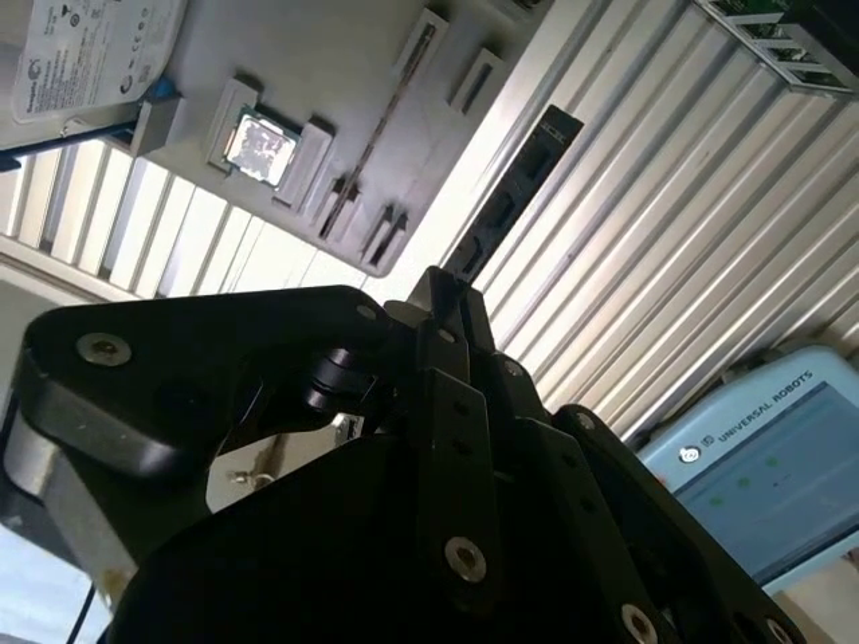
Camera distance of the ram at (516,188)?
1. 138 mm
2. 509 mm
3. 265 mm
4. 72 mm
1
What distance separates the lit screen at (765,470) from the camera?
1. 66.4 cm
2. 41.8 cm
2
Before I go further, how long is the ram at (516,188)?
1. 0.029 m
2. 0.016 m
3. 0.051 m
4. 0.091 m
3
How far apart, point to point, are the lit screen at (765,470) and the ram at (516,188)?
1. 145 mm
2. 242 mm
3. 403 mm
3
